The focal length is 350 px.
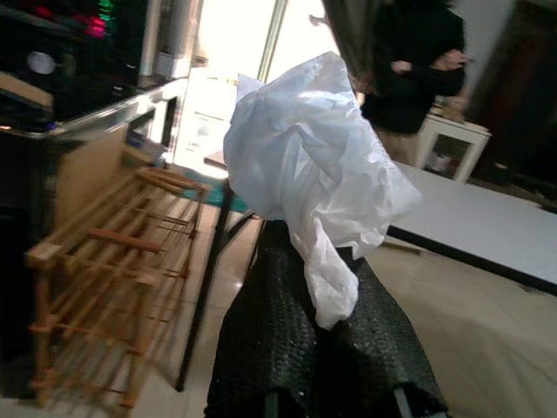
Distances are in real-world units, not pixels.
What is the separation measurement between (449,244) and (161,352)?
2.759ft

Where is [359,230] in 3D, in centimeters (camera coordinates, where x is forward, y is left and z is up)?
(7.7, -1.8, -0.5)

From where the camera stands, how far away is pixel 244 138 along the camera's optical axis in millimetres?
90

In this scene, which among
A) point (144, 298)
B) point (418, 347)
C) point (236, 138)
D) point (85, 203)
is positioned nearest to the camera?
point (418, 347)

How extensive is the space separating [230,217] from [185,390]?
1.708 ft

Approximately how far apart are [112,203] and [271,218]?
901 mm

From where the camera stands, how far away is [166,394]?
3.009 feet

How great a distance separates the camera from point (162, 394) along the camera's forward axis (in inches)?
36.06

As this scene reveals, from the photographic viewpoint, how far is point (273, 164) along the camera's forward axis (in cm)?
8.4

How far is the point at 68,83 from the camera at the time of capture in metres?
0.86

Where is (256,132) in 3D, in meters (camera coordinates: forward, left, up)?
(0.087, 0.005, 0.018)

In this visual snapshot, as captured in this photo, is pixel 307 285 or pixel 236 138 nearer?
pixel 307 285

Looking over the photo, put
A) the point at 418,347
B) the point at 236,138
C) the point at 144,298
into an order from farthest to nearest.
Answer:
the point at 144,298 > the point at 236,138 > the point at 418,347

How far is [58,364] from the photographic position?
0.85 meters

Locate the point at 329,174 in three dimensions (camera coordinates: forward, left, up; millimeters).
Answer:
(77, -11, 7)

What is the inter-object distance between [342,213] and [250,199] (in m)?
0.03

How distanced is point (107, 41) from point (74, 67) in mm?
190

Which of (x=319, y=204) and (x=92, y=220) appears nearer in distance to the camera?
(x=319, y=204)

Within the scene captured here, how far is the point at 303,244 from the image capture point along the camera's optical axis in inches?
2.81

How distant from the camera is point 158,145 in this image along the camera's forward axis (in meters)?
1.32

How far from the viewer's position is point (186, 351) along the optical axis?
2.894 feet

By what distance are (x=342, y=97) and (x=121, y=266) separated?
2.393ft

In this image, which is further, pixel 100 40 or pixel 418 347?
pixel 100 40
